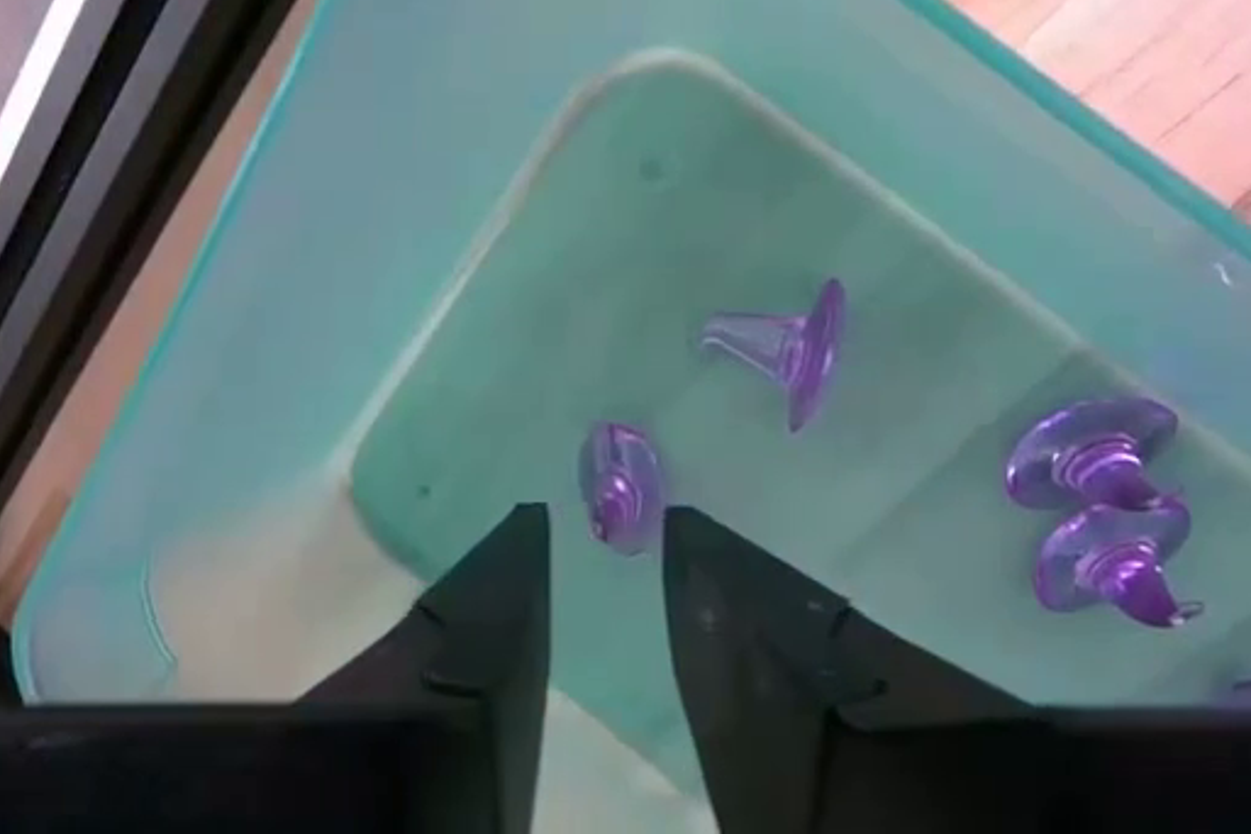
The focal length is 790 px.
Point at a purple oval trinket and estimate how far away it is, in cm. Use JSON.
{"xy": [1079, 457], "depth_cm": 12.0}
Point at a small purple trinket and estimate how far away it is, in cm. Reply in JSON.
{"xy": [786, 345], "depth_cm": 12.8}
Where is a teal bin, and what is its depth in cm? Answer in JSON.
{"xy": [591, 149], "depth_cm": 12.8}
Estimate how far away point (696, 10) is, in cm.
12.0
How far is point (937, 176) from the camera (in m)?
0.117
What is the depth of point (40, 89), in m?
0.132
